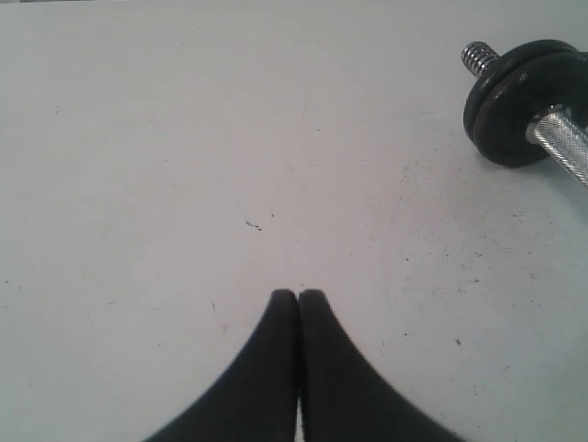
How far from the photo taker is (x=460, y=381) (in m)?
0.24

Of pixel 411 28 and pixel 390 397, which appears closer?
pixel 390 397

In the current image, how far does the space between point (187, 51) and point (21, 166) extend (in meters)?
0.23

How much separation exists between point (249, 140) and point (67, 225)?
0.15 m

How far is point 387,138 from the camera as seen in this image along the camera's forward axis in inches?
15.43

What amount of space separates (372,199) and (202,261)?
12.9 centimetres

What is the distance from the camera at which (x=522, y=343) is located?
253 millimetres

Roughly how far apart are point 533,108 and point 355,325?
0.20 m

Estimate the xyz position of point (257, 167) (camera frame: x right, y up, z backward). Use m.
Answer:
(-0.029, 0.042, -0.365)

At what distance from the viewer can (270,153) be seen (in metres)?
0.38

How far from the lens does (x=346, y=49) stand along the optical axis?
1.690 feet

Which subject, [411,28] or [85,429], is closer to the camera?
[85,429]

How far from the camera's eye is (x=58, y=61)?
50.1 cm

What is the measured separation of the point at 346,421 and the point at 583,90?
1.108ft

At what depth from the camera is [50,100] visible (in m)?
0.45

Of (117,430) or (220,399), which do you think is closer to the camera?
(220,399)

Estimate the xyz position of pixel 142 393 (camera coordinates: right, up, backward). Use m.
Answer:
(-0.075, -0.085, -0.236)

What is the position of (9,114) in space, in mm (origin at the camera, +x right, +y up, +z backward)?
(-262, 98, -428)

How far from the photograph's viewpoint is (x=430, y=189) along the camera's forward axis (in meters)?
0.34

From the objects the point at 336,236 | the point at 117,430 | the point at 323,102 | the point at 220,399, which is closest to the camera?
the point at 220,399

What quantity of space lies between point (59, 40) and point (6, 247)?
0.34 metres

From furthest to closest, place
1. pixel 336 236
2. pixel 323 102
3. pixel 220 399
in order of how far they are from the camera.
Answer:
pixel 323 102, pixel 336 236, pixel 220 399

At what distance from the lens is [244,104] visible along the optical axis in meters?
0.43
